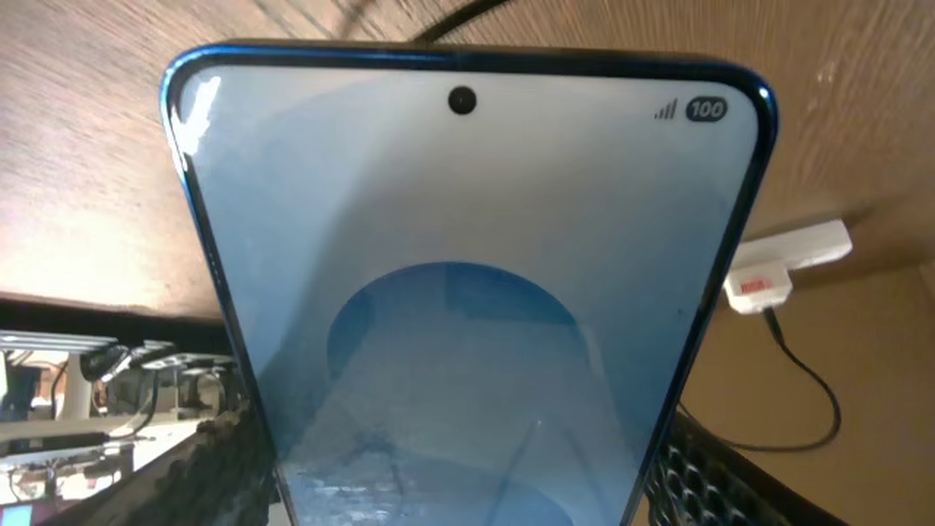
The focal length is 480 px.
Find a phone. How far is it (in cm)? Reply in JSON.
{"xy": [472, 203], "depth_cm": 6.3}
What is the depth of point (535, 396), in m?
0.081
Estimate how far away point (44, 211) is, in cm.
21.9
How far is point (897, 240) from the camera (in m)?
0.523
